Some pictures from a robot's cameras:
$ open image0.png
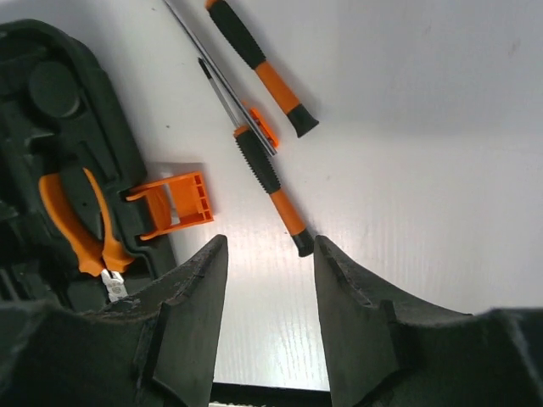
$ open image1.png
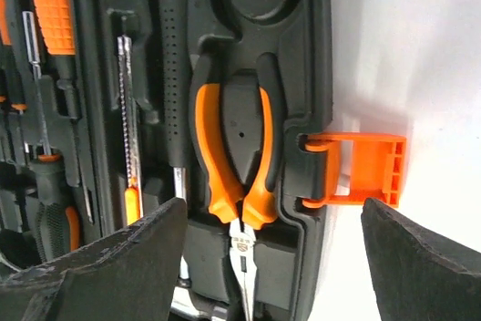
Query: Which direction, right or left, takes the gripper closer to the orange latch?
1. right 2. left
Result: 1
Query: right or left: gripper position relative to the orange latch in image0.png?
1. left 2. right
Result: 2
